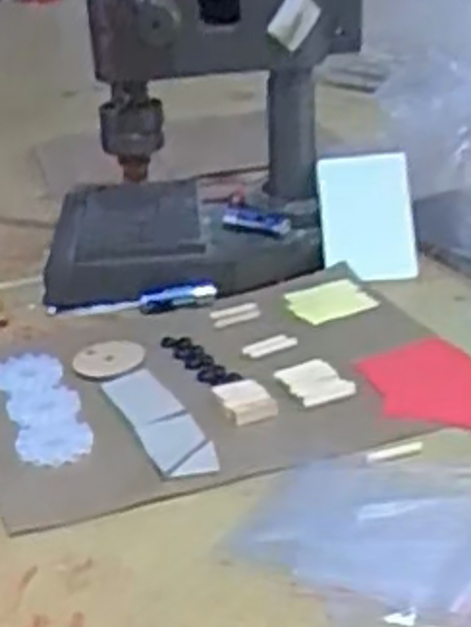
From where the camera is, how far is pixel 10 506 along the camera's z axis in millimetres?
501

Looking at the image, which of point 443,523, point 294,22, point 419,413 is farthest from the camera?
point 294,22

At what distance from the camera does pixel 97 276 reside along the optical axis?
2.374 ft

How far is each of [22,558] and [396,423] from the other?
20.8 centimetres

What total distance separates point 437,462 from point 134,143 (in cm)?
33.0

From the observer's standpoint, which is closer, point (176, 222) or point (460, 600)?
point (460, 600)

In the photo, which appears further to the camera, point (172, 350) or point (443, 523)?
point (172, 350)

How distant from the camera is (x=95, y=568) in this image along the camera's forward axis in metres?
0.46

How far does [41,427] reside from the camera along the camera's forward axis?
1.834 ft

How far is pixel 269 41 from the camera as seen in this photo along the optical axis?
2.367ft

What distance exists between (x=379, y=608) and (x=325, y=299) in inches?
12.15

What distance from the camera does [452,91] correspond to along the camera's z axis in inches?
32.82

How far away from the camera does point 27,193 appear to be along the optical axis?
3.138 feet

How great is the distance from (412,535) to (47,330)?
31.2 cm

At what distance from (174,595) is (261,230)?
366mm

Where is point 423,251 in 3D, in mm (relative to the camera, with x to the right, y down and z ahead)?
(130, -42, 775)

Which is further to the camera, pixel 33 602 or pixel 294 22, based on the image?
pixel 294 22

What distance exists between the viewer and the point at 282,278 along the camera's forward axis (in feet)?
2.41

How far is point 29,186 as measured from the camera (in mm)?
967

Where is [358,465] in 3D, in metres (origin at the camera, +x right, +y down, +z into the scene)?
(0.059, 0.073, 0.523)

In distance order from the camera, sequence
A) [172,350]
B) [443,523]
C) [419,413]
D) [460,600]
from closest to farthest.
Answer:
[460,600]
[443,523]
[419,413]
[172,350]

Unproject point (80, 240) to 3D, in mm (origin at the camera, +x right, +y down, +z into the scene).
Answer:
(-110, -52, 767)

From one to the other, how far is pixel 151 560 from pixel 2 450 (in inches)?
4.77
